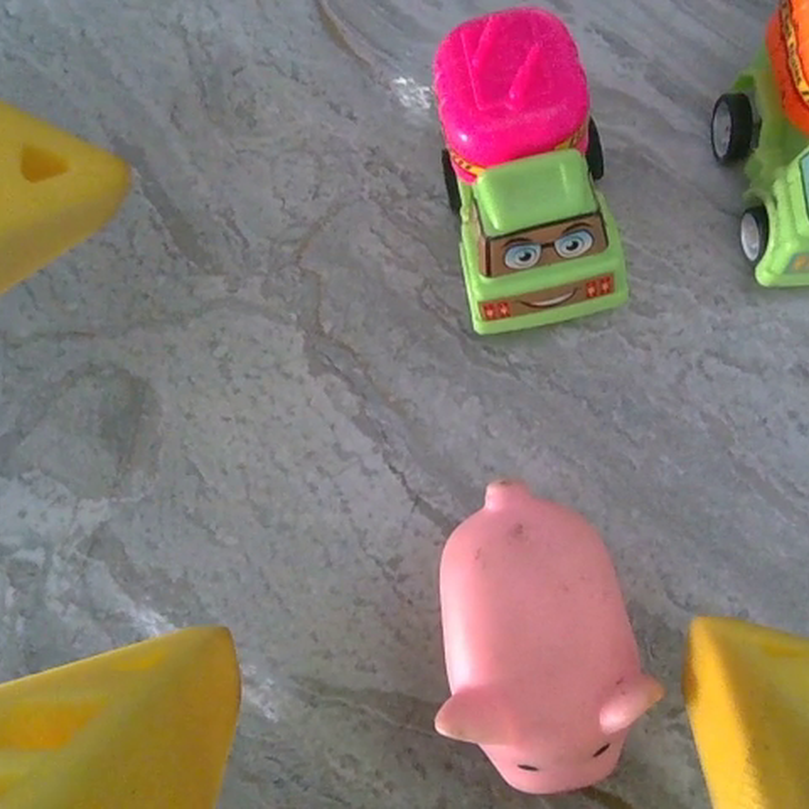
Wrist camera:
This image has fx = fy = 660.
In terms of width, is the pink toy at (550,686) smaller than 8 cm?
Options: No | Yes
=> Yes
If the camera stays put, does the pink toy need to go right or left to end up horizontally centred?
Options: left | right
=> left
